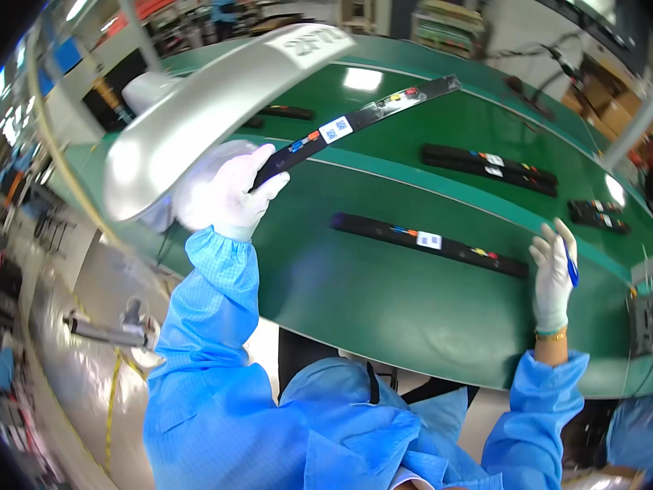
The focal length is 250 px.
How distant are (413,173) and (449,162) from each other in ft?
0.29

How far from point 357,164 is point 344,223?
0.13m

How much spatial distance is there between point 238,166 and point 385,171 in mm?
261

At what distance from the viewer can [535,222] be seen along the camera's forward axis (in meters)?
0.35

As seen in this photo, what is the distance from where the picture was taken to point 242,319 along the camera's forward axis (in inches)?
13.41

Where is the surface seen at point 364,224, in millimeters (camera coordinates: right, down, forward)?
(58, -31, 383)

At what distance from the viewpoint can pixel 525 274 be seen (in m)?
0.32

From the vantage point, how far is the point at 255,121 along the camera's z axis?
0.51 meters

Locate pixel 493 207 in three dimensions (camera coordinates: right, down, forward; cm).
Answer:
(29.1, -6.9, 36.3)

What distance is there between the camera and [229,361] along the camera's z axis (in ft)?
1.02

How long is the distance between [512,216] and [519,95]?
0.59m

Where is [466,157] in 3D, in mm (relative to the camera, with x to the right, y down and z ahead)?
(267, -172, 408)

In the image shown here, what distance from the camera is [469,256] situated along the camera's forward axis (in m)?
0.34

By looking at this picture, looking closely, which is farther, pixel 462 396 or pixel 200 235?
pixel 462 396

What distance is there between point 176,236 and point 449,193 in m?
0.52

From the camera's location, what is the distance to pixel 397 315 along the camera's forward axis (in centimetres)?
33.1

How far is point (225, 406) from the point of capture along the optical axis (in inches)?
6.66

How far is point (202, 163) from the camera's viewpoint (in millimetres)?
423

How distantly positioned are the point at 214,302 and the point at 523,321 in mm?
474

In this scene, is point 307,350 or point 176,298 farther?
point 307,350
